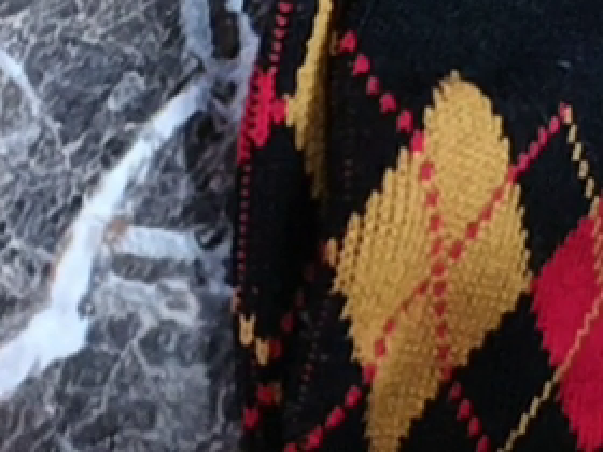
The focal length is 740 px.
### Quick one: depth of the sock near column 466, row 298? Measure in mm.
The camera is 102mm from the sock near column 466, row 298.

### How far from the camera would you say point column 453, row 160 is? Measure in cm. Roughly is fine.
That's 10cm.

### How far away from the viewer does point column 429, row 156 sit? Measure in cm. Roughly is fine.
Roughly 10cm from the viewpoint.

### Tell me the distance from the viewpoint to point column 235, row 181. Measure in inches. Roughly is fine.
It's about 4in away.

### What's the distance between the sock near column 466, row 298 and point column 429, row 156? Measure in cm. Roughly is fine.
Looks like 2cm.

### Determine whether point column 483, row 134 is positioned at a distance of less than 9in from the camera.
Yes

